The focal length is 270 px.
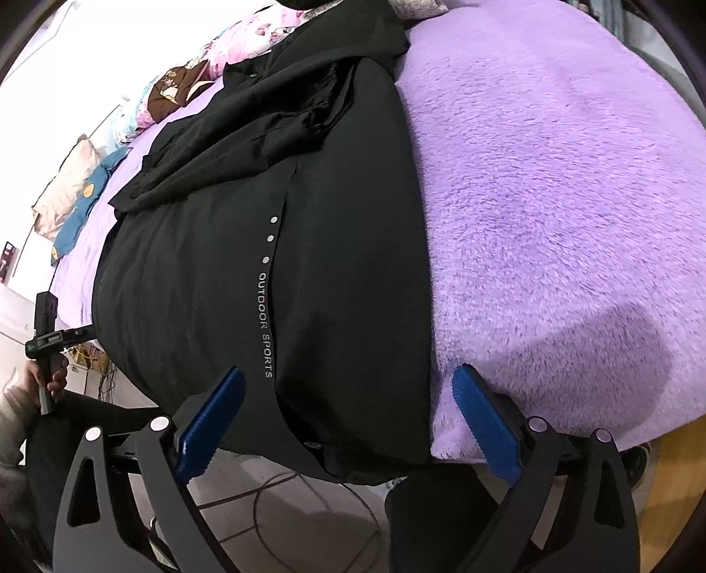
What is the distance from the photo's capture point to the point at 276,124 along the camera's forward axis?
17.9 centimetres

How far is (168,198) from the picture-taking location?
0.254 metres

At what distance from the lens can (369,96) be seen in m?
0.133

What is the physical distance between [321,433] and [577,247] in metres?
0.132

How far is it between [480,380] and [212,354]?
0.149m

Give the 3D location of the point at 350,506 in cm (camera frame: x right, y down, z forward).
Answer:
(0.8, 46.5, 46.8)

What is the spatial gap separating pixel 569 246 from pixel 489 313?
0.035 meters

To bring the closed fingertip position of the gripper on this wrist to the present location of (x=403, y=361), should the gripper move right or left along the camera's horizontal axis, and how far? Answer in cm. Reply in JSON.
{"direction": "right", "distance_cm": 2.0}

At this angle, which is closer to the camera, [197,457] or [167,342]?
[197,457]

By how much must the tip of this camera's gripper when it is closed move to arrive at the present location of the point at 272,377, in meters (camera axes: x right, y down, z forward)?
(-0.039, 0.005, 0.002)

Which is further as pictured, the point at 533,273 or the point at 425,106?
the point at 425,106

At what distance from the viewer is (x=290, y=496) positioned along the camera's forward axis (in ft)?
1.697

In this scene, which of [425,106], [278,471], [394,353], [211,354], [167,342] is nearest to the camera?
[394,353]

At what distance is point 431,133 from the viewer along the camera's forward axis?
0.370 ft

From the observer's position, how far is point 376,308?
0.106 m

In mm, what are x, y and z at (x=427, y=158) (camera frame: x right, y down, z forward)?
(37, -63, 109)

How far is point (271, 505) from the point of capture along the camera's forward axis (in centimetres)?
51.9

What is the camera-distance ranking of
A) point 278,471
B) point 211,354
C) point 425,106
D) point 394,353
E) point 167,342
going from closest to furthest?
point 394,353, point 425,106, point 211,354, point 167,342, point 278,471

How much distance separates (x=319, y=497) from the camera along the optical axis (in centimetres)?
49.8

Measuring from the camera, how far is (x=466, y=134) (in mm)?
100

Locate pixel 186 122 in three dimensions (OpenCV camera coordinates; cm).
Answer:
(-31.3, -33.9, 38.3)

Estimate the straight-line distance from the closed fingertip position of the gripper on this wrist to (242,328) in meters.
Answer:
0.063

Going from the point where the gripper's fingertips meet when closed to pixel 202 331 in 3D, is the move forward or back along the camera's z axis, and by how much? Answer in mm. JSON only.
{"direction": "forward", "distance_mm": 31}

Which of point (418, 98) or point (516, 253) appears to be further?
point (418, 98)

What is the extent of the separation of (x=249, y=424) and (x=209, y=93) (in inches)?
39.94

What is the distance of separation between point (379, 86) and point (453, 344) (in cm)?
15.7

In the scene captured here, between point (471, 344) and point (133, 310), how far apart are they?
0.310 m
